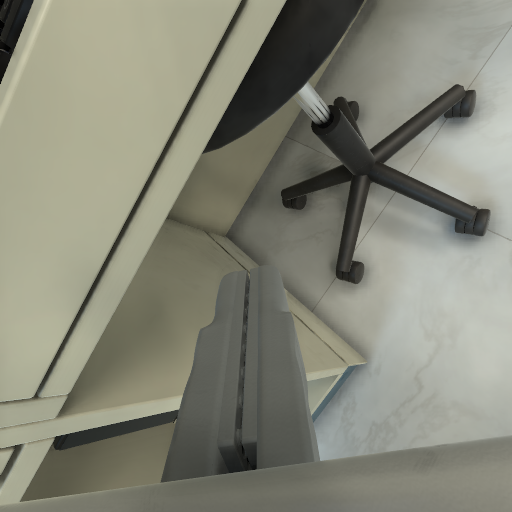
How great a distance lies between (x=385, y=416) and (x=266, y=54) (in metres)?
0.642

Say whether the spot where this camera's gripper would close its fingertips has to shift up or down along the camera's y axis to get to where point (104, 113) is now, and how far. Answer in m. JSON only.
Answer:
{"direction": "up", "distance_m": 0.062}

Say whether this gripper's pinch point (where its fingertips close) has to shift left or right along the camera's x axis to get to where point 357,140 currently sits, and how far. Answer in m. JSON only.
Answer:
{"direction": "right", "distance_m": 0.168}

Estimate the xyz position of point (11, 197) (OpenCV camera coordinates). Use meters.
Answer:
(-0.093, -0.022, 0.124)

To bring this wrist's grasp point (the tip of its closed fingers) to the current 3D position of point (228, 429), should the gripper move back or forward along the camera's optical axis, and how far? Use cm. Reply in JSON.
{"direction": "back", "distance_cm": 8.1}

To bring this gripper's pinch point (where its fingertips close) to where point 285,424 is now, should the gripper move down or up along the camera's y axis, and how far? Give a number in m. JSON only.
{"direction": "down", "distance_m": 0.026}

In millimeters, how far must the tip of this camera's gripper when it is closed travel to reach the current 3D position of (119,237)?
74

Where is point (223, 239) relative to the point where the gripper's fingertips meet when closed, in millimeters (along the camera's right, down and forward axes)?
(-90, -52, 763)

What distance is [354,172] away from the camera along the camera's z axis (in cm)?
61.5

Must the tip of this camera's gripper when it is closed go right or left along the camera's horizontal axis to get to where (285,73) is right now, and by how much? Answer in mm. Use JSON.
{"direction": "right", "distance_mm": 21}

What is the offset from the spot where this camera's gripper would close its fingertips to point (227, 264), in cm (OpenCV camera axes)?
(-6.3, 1.3, 57.6)

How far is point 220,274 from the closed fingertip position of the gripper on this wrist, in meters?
0.494

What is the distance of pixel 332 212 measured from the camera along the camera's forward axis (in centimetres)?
77.2

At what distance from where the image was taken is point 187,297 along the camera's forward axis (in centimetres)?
46.2

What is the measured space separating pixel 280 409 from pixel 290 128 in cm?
92.1

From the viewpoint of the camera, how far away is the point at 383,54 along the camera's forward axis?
0.773m

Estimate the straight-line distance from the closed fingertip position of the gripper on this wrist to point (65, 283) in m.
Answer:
0.092

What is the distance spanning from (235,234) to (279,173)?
0.692 ft

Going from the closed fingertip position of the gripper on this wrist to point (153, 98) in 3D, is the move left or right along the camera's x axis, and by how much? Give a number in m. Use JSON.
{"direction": "left", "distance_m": 0.043}

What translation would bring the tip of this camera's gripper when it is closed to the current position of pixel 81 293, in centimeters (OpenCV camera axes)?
(-8.8, 1.3, 1.9)
